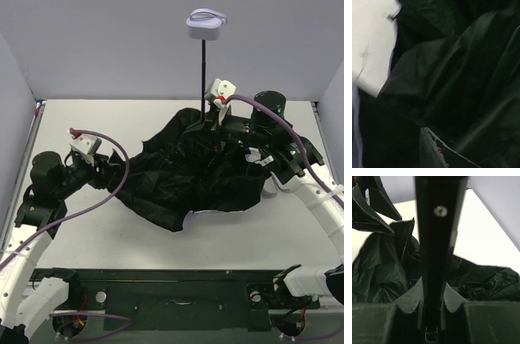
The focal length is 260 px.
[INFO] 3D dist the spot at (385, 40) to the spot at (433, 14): 22.9 cm
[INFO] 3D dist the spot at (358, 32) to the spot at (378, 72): 9.9 cm
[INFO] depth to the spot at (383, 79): 45.1 cm
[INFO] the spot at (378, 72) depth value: 45.6 cm
